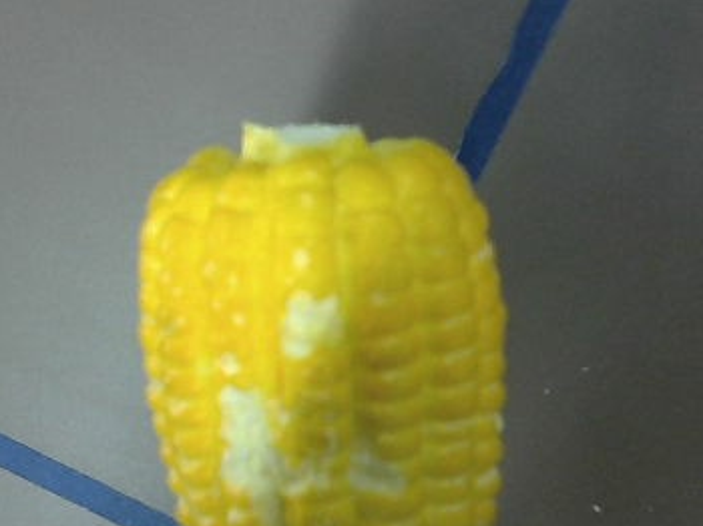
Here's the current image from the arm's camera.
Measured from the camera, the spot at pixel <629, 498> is 11.4 in away.
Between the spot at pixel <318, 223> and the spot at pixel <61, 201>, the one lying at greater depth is the spot at pixel <61, 201>.
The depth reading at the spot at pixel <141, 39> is 11.0 in.
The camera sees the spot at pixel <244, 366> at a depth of 4.3 in.
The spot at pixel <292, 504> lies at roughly 4.3 in from the camera.
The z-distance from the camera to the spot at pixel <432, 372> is 4.4 in.
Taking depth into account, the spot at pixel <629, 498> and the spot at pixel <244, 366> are 8.4 in apart.
